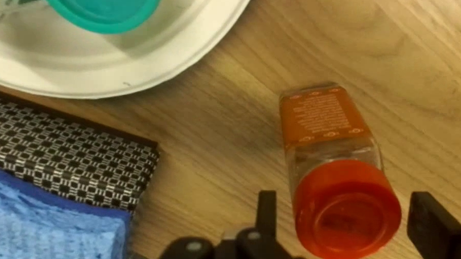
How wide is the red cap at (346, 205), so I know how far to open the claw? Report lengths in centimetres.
4.1
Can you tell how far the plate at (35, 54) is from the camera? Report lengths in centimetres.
20.0
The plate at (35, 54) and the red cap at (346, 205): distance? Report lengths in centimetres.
18.0
